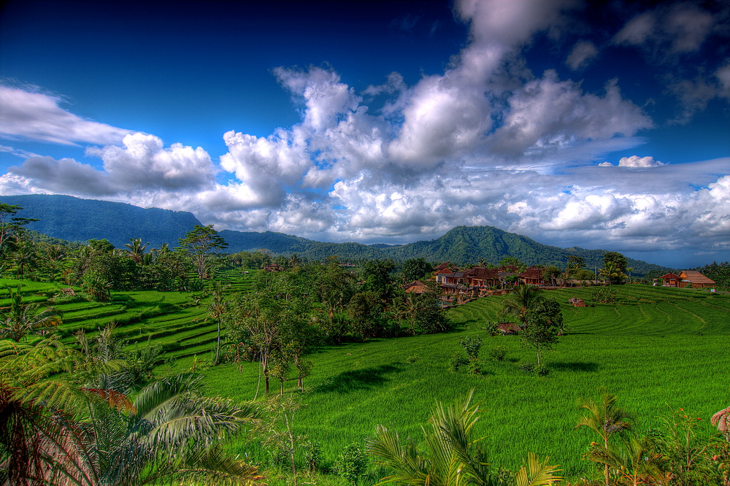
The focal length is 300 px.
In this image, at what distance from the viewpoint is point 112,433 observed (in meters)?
5.27

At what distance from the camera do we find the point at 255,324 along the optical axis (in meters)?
18.5

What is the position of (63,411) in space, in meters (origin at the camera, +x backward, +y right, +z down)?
(-4.20, -4.26, 2.38)

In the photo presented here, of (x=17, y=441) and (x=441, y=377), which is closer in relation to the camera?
(x=17, y=441)

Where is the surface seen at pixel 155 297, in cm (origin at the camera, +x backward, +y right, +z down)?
(-4550, -3208, 834)

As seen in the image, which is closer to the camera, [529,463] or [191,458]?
[529,463]

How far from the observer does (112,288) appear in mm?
47062

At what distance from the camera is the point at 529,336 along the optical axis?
837 inches

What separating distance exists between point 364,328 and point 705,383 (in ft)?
98.2

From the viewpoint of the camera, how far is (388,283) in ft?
209

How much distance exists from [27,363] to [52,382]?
4.54ft

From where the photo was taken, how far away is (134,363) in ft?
66.6

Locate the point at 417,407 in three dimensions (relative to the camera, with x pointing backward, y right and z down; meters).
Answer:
(-15.34, 2.70, 8.52)

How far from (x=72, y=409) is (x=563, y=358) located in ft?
86.8

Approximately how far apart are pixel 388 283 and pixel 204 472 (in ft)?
194

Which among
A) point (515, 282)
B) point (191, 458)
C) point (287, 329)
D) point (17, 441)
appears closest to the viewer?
point (17, 441)

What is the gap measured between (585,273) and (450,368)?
201ft

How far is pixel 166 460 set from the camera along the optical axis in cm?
536

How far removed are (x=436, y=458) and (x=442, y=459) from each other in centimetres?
11

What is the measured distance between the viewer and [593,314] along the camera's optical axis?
39.4 metres

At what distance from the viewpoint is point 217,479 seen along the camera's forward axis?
16.8 ft

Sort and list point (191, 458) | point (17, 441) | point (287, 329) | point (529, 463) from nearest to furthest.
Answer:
point (17, 441) → point (529, 463) → point (191, 458) → point (287, 329)

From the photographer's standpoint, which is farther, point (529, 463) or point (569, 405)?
point (569, 405)
